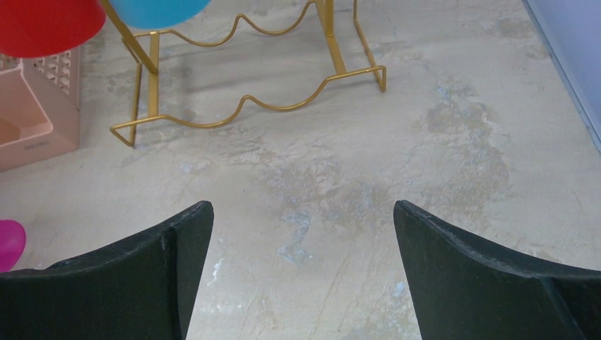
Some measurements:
Applying a synthetic depth-of-field filter focused right near the lens, which would lose less detail, the pink cup near (x=13, y=239) or the blue cup near (x=155, y=19)?

The blue cup

Which way, right or left, should the blue cup near (x=155, y=19) be pushed, as seen from the camera, to bring it to the middle of the picture?

Right

If you extend the line from the blue cup near (x=155, y=19) through the pink cup near (x=13, y=239) beyond the pink cup near (x=13, y=239), does it keep heading right or left horizontally?

Left

If the items were numbered upward starting from the bottom of the picture, which of the pink cup near (x=13, y=239) or the blue cup near (x=155, y=19) gets the larger number?

The blue cup

